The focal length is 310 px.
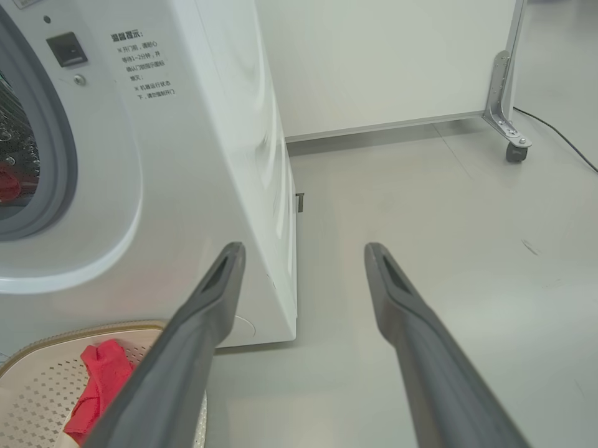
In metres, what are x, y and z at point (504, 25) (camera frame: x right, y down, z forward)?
(0.491, -0.476, 0.746)

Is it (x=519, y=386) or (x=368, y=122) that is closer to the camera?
(x=519, y=386)

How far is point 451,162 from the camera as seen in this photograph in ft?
2.81

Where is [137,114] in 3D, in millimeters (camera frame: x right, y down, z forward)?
(-131, -88, 248)

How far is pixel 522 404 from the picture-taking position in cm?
38.8

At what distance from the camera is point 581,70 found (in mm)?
1188

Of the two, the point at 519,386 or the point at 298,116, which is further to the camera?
the point at 298,116

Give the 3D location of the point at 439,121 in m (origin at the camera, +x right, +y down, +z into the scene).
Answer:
(0.405, -0.297, 0.904)

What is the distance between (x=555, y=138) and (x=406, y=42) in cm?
50.4

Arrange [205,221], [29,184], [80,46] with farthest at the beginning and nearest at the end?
1. [29,184]
2. [205,221]
3. [80,46]

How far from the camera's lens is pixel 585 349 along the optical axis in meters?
0.43

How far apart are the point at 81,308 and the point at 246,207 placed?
29.4 centimetres

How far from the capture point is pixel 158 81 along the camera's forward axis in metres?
0.23

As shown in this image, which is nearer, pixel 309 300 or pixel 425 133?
pixel 309 300

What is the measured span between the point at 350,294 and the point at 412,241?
19.1 centimetres

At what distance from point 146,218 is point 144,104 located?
0.12 metres

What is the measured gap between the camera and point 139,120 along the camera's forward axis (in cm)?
25.1

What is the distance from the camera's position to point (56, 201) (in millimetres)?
314

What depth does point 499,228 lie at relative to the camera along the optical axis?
643 millimetres

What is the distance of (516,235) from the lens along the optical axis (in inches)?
24.36

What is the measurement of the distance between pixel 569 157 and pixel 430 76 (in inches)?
16.29

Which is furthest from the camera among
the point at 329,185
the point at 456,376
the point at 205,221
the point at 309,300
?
the point at 329,185

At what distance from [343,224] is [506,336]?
391 millimetres
